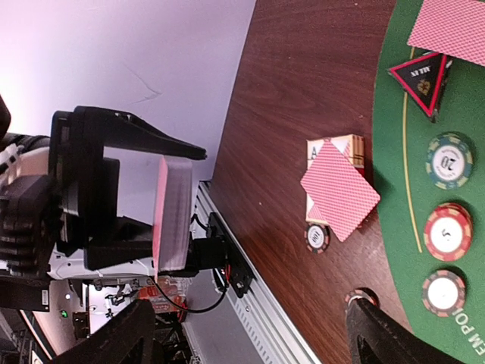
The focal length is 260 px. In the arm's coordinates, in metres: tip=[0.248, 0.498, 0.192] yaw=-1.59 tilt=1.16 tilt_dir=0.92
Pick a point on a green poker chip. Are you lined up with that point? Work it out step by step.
Green poker chip: at (450, 159)
Where the gripper would land if lowered straight down: (428, 258)
Error right in the picture ≈ 0.030 m
Error up in the picture ≈ 0.077 m
Picture right, in the arm's axes = (cos(yaw), sin(yaw)) = (cos(-1.59), sin(-1.59)) = (-0.019, -1.000)
Picture up, in the arm's axes = (-sin(yaw), cos(yaw)) = (1.000, -0.019)
Move = error right · picture right + error up · picture up = 0.030 · (-0.019, -1.000) + 0.077 · (1.000, -0.019) = (0.076, -0.031) m
Target = tip + move = (0.248, 0.498) + (0.076, -0.031) = (0.324, 0.467) m
Distance to move = √(0.076² + (-0.031)²) = 0.082 m
Lined up (within 0.02 m)? 0.082 ≥ 0.02, so no
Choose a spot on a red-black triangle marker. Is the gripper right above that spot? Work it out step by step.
Red-black triangle marker: at (423, 75)
Where the gripper would land if lowered straight down: (428, 258)
Error right in the picture ≈ 0.024 m
Error up in the picture ≈ 0.149 m
Picture right, in the arm's axes = (cos(yaw), sin(yaw)) = (cos(-1.59), sin(-1.59)) = (-0.019, -1.000)
Picture up, in the arm's axes = (-sin(yaw), cos(yaw)) = (1.000, -0.019)
Move = error right · picture right + error up · picture up = 0.024 · (-0.019, -1.000) + 0.149 · (1.000, -0.019) = (0.149, -0.027) m
Target = tip + move = (0.248, 0.498) + (0.149, -0.027) = (0.397, 0.471) m
Distance to move = √(0.149² + (-0.027)²) = 0.151 m
Lined up (within 0.02 m)? 0.151 ≥ 0.02, so no
